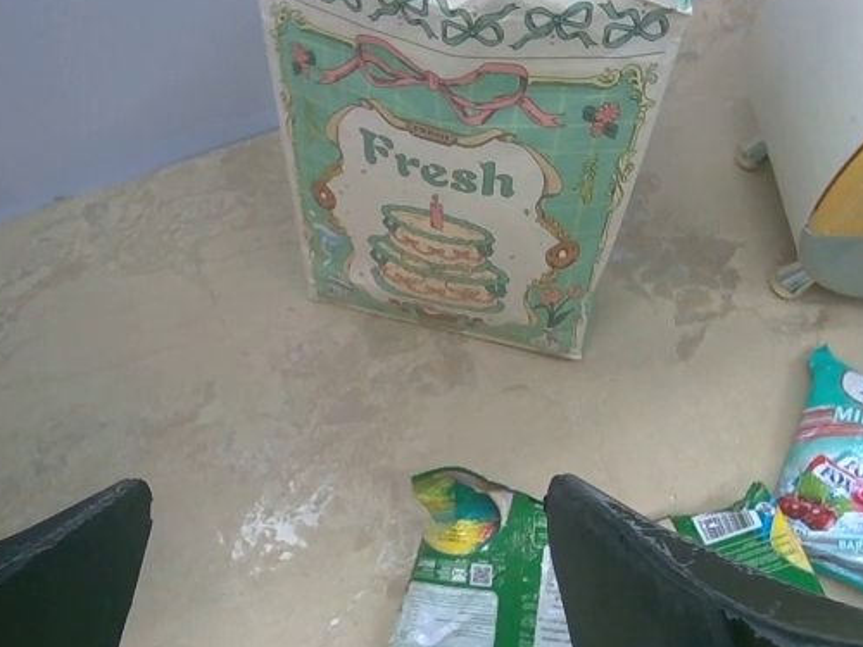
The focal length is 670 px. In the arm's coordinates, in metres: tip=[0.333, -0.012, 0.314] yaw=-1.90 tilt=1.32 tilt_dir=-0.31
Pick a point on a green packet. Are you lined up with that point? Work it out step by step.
Green packet: at (484, 616)
Where the gripper would land, going straight down: (401, 644)
Offset right in the image ≈ 0.048 m
Offset up in the image ≈ 0.012 m
Image right, in the arm's axes = (cos(yaw), sin(yaw)) = (cos(-1.90), sin(-1.90)) = (-0.323, -0.946)
Image up, in the arm's axes = (-sin(yaw), cos(yaw)) = (0.946, -0.323)
Move = offset right × image right + offset up × image up = 0.048 × (-0.323, -0.946) + 0.012 × (0.946, -0.323) = (-0.004, -0.049) m
New position = tip + move = (0.333, -0.012) + (-0.004, -0.049) = (0.329, -0.061) m
Length of the move = √((-0.004)² + (-0.049)²) = 0.049 m
Lined up (within 0.02 m)? 0.049 ≥ 0.02, so no
